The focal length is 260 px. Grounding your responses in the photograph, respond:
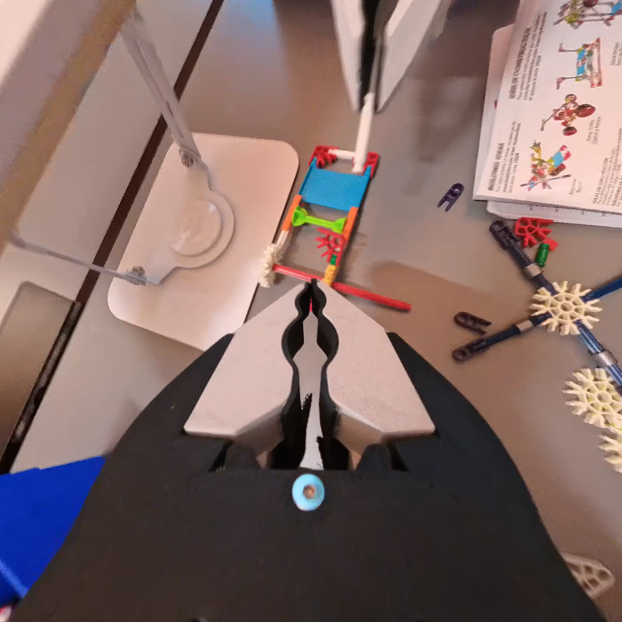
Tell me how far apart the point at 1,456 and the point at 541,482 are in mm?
501

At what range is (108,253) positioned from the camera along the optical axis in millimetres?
303

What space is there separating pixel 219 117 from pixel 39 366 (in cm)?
34.9

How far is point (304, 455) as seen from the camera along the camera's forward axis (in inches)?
8.32

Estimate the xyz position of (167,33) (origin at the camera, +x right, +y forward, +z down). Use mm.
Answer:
(-196, 355, -377)

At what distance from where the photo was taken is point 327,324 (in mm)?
101

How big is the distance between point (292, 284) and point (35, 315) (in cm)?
31.9

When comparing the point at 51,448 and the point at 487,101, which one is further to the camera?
the point at 51,448

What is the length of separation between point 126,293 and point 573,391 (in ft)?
1.298

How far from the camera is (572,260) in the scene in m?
0.194

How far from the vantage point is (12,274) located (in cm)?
33.4

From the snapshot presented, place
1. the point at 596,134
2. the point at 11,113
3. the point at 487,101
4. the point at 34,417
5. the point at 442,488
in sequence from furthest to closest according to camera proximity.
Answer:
the point at 34,417, the point at 487,101, the point at 596,134, the point at 11,113, the point at 442,488

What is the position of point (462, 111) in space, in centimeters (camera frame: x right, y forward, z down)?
(13.7, 23.6, -18.1)

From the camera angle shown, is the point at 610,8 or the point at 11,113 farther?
the point at 610,8

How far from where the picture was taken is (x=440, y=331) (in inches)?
8.11

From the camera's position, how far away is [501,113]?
0.668ft

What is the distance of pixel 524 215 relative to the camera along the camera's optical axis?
0.667 ft

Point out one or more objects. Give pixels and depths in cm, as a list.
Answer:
- tabletop [404, 218]: 23.0 cm
